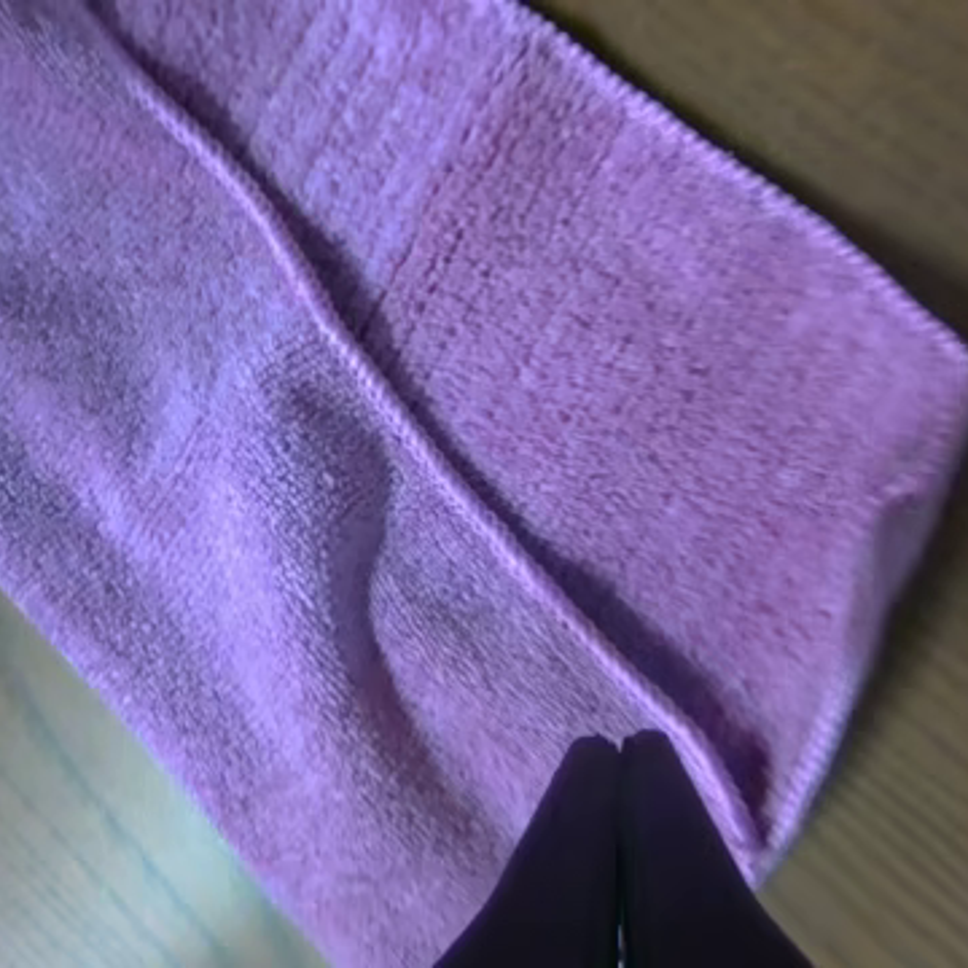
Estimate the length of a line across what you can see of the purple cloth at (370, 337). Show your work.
Actual span ≈ 15.8 cm
Endpoints: (44, 631), (638, 97)
Span in the image = √((638 − 44)² + (631 − 97)²) = 799 px
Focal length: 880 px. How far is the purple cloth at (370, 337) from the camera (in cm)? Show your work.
Depth = focal length × actual span / span in the image = 880 × 15.8 / 799 = 17.4 cm
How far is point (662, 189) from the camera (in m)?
0.15
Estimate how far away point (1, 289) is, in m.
0.18
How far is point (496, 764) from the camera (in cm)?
16.5
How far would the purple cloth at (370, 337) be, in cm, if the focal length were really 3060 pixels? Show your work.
Depth = focal length × actual span / span in the image = 3060 × 15.8 / 799 = 60.5 cm
